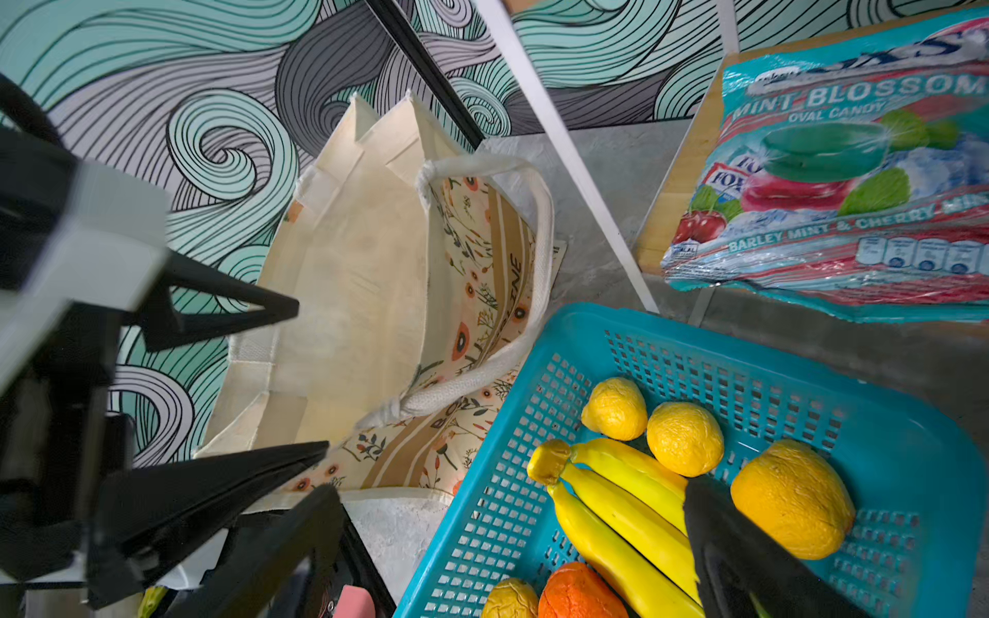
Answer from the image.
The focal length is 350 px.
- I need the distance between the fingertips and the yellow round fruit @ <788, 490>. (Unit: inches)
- Distance is 8.8 inches.
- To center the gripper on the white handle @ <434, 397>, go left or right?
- I'm going with left.
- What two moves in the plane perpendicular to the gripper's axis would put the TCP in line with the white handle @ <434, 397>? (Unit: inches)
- It's 1.9 inches to the left and 2.9 inches down.
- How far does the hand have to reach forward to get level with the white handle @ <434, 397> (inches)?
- It's 4.9 inches.
